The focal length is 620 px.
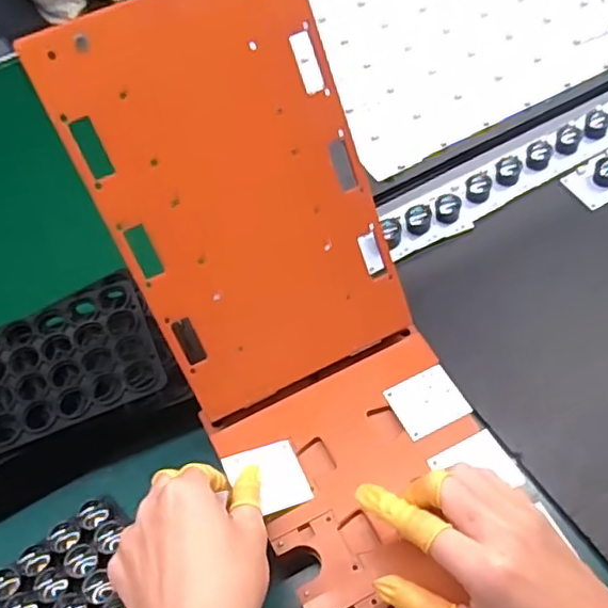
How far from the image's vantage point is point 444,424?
16.32 inches

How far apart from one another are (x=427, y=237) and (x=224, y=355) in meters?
0.224

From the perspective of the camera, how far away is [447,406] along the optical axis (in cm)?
42.1

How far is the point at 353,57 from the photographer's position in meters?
0.691

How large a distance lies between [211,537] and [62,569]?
15.0 cm

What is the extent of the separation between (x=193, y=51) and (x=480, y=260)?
0.273m

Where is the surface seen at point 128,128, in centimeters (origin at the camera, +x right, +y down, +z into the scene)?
(-9.6, -9.3, 38.6)

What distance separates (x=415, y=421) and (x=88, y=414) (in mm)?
221

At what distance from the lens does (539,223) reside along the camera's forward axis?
55.3 centimetres

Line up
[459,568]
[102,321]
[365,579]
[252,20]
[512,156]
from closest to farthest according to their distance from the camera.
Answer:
[459,568], [365,579], [252,20], [102,321], [512,156]

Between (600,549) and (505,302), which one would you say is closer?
(600,549)

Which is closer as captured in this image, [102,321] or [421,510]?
[421,510]

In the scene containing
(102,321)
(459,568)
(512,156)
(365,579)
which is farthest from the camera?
(512,156)

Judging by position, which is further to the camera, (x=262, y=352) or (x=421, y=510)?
(x=262, y=352)

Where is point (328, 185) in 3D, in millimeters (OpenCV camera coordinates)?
(17, -70, 420)

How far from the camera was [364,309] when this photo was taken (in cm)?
44.4

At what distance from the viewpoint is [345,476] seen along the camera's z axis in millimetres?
399

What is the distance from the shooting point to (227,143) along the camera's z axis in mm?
402

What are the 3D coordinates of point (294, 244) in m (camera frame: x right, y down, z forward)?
(-0.004, -0.034, 0.419)

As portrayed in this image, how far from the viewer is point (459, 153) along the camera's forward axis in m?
0.599

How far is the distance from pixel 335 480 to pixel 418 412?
7.6 cm

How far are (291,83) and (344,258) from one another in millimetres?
106

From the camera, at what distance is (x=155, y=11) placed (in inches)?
15.14
